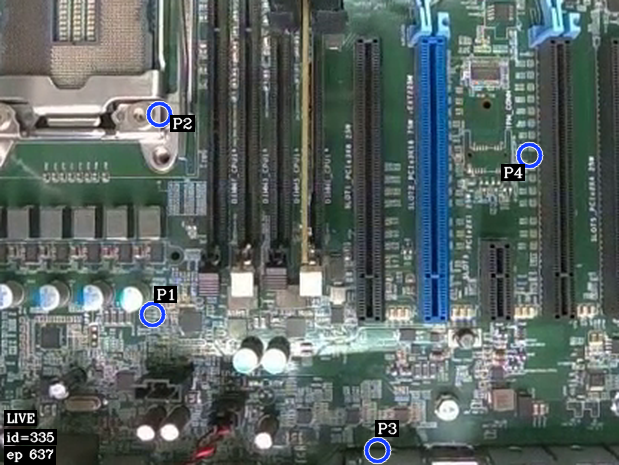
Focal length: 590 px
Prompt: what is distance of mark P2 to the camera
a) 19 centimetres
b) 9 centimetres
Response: a

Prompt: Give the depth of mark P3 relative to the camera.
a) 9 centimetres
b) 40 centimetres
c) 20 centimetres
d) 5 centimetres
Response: c

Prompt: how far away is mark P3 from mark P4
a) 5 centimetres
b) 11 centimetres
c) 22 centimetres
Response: b

